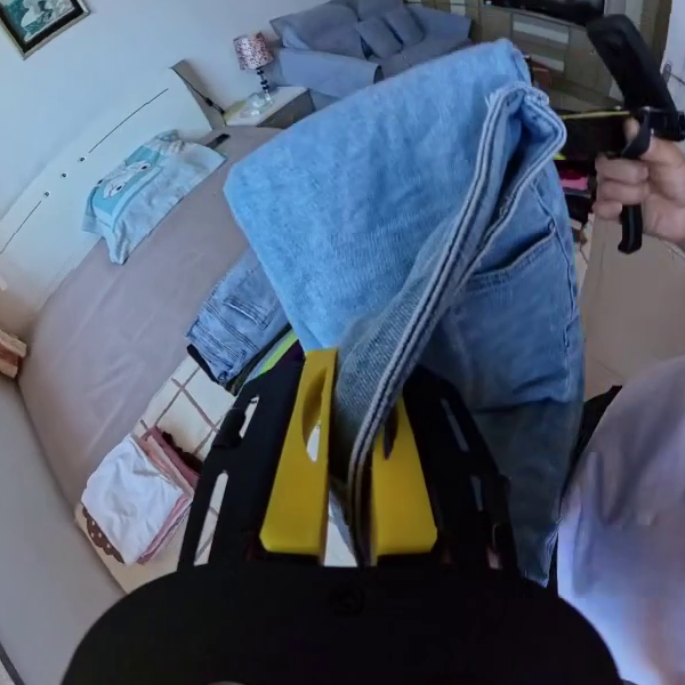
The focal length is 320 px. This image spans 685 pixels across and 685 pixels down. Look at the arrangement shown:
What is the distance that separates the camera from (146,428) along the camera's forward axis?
105.1cm

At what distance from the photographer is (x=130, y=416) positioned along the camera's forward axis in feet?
3.60

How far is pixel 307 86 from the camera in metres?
2.24

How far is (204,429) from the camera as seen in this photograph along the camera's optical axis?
1.01m

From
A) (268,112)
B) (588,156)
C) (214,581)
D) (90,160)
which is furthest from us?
(268,112)

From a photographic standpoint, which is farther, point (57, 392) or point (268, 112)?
point (268, 112)

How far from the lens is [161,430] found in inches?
40.70

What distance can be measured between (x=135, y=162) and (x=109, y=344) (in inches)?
51.06

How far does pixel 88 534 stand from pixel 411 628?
4.906ft

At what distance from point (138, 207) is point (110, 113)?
2.733 ft

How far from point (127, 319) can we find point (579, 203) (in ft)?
6.50

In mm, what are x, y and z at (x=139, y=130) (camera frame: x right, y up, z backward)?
(-1407, 1505, -1689)

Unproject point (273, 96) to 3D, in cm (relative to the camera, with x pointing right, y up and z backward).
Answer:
(-58.5, 215.2, -228.4)

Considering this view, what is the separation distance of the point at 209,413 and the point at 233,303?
15.47 inches

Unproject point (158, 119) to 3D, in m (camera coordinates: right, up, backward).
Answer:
(-1.307, 1.619, -1.743)

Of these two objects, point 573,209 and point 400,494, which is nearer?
point 400,494

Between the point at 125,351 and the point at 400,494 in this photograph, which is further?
the point at 125,351

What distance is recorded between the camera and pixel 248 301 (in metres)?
0.96

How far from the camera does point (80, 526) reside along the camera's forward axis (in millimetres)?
903

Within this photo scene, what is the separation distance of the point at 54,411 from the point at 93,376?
336mm

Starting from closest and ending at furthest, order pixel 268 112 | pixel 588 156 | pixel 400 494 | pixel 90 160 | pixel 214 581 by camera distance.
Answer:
pixel 214 581
pixel 400 494
pixel 588 156
pixel 90 160
pixel 268 112

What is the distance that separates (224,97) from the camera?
6.970 feet

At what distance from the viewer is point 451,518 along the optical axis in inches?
2.52
